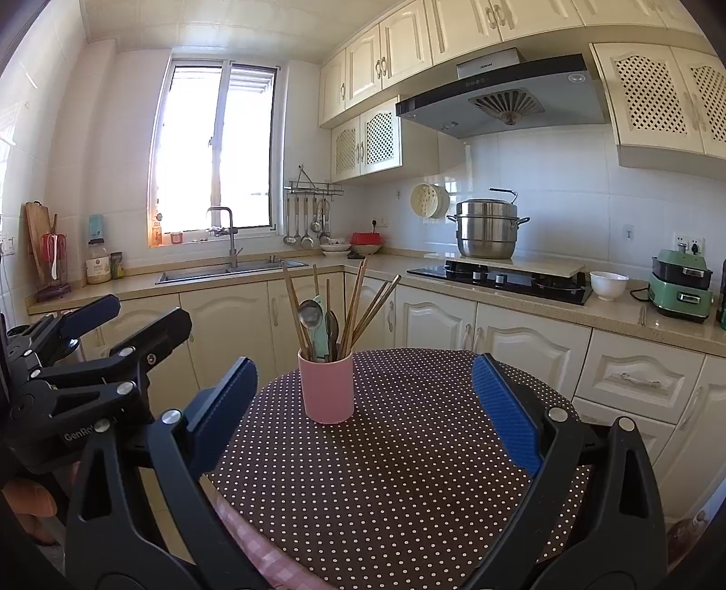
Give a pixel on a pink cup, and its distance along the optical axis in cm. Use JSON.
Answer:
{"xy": [326, 389], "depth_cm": 37.6}

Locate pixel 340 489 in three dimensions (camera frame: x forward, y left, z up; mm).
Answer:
(258, 27, -243)

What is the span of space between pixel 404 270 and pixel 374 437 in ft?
3.262

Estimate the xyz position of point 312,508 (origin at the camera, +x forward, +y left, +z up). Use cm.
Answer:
(22.6, 5.7, -24.9)

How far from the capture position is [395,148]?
1.444 meters

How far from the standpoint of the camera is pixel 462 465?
0.938 ft

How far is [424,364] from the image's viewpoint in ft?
1.895

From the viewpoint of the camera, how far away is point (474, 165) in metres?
1.404

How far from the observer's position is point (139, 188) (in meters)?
1.184

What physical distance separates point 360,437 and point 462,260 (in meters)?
0.881

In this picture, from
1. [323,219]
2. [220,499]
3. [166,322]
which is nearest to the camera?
[166,322]

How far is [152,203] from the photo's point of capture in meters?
1.298

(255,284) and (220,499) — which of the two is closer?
(220,499)

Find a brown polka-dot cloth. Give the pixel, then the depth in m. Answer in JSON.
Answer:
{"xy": [408, 467], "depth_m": 0.294}

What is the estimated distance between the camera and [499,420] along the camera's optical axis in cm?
8.6

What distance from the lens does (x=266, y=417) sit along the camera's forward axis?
39.5cm

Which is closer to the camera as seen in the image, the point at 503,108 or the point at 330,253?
the point at 503,108

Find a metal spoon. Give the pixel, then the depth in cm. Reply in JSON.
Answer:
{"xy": [310, 312], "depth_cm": 41.6}

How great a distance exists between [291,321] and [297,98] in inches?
63.16

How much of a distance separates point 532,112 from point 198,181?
1926 millimetres
